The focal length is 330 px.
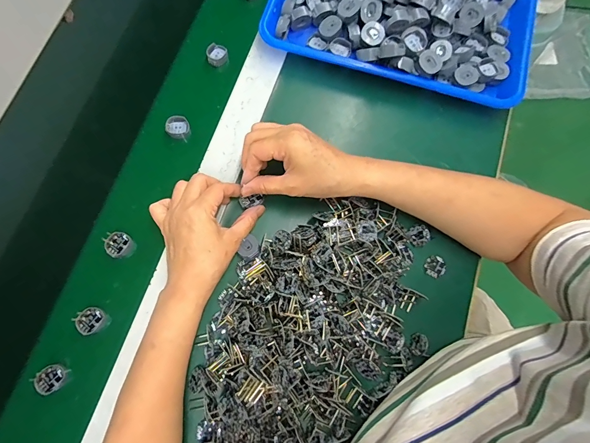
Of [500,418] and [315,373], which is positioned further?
[315,373]

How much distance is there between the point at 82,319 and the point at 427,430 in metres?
0.353

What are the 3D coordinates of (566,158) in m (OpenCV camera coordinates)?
(0.968, -0.229, 1.315)

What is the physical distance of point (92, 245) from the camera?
0.379 m

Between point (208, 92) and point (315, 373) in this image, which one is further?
point (208, 92)

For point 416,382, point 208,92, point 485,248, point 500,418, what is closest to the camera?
point 500,418

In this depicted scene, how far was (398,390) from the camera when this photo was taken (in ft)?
1.071

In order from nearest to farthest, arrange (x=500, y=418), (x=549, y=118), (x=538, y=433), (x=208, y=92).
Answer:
(x=538, y=433), (x=500, y=418), (x=208, y=92), (x=549, y=118)

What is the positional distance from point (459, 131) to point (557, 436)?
0.336 metres

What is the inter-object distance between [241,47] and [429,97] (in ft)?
0.871

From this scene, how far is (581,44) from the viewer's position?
134.8 centimetres

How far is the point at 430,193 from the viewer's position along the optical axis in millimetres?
349

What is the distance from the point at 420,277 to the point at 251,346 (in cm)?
20.5

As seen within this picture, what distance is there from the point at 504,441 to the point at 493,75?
1.276 ft

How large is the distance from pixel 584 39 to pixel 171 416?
1.803 meters

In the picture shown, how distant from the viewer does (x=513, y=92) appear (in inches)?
17.23

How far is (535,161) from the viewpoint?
1340 mm

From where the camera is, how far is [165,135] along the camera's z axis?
41.5 cm

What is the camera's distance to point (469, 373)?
0.312 m

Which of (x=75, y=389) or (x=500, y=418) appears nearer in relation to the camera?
(x=500, y=418)

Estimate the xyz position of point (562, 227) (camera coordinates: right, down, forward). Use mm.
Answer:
(245, 6, 338)

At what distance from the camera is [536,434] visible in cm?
24.6

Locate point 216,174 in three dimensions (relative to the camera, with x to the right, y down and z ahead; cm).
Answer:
(-9.8, -5.8, 39.8)
